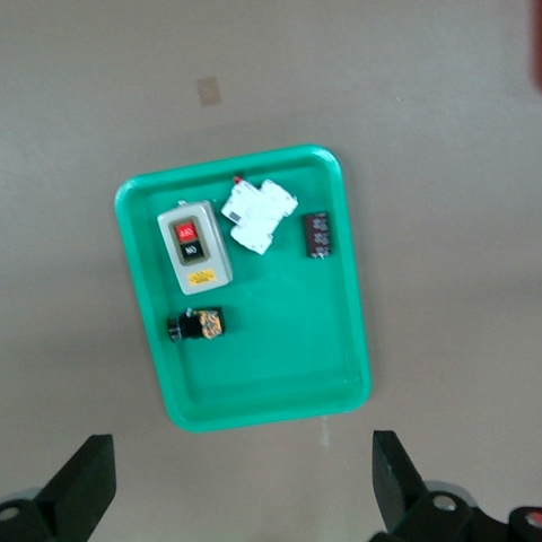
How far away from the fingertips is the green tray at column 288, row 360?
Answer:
41.1 cm
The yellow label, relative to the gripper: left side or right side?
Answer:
Left
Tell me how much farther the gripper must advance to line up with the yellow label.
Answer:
33.5 cm
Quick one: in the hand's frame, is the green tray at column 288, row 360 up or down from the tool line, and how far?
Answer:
Down: 8.4 cm
